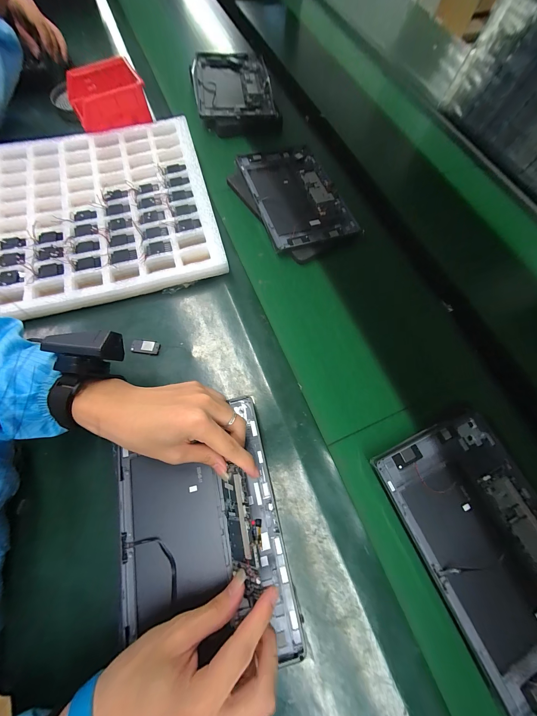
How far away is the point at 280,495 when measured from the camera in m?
0.300

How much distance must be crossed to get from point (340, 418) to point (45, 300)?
468 mm

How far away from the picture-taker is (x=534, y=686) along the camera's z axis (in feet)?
0.792

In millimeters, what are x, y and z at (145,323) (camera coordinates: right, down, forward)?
(-193, -54, 374)

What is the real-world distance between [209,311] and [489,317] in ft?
2.731

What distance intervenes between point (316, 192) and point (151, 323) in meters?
0.433

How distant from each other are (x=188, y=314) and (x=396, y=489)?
0.375 m

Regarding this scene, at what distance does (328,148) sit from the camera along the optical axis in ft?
2.465

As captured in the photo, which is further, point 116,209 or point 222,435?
point 116,209

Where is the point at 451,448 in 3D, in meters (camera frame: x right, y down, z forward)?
(0.237, 0.118, 0.316)

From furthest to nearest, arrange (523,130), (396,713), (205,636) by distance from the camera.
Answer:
(523,130) > (396,713) > (205,636)

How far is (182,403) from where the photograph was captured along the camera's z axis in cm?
23.7

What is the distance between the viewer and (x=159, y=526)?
26.6cm

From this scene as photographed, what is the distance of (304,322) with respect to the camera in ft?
1.316

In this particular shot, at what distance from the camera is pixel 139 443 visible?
22.6 cm

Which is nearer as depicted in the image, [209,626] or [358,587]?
[209,626]

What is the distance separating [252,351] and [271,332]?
1.68 inches

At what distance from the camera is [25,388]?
0.228 m

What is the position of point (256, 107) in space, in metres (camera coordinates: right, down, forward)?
(-0.034, -0.709, 0.676)

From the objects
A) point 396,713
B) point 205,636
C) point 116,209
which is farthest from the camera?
point 116,209

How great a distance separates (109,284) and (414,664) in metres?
0.593

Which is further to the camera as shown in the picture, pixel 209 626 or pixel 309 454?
pixel 309 454

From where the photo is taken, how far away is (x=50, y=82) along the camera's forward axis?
0.551m
